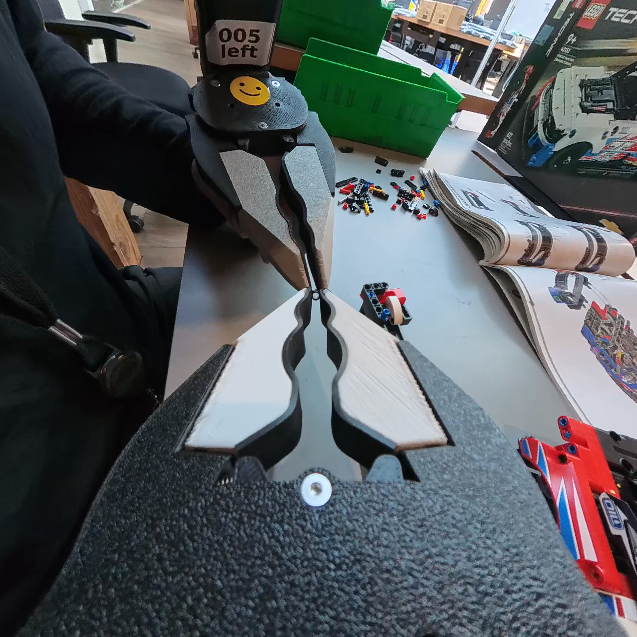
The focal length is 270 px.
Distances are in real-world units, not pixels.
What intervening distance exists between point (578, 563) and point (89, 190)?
1.085m

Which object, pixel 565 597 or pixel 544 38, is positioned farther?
pixel 544 38

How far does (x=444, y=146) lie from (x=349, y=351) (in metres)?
0.713

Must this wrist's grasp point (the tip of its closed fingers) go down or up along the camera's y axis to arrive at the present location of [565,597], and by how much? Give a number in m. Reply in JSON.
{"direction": "down", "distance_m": 0.058}

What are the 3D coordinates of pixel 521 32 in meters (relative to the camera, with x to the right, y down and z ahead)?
(1.700, -2.404, 2.243)

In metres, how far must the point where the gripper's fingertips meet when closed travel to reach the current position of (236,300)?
0.102

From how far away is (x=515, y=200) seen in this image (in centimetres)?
47.0

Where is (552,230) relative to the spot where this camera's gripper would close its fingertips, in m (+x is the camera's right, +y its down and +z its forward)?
(0.281, -0.092, 0.168)

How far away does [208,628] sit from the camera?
3.7 cm

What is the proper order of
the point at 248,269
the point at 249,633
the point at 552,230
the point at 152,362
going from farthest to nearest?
the point at 552,230
the point at 248,269
the point at 152,362
the point at 249,633

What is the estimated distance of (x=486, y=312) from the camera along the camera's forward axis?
28.0 cm

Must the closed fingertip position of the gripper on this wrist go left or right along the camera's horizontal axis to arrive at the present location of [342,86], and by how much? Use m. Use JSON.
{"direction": "right", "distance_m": 0.041}

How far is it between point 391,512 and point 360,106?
586 mm

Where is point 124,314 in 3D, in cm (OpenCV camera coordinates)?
(-15.7, -0.4, 21.6)

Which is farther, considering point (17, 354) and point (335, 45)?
point (335, 45)

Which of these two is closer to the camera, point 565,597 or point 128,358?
point 565,597

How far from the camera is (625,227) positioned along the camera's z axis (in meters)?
0.416

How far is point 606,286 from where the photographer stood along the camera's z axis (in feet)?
0.996

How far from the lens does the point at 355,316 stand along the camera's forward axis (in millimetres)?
111

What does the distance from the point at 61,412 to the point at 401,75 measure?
80.0 centimetres

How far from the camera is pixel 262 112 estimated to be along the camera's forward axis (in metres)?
0.173

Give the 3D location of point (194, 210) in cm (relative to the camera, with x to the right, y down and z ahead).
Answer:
(-12.0, -10.4, 25.9)

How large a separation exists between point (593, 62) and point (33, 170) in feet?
2.607

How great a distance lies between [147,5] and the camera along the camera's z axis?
13.199 ft

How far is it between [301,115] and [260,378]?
0.184 meters

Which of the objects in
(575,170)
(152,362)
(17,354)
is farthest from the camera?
(575,170)

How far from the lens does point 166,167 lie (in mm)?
238
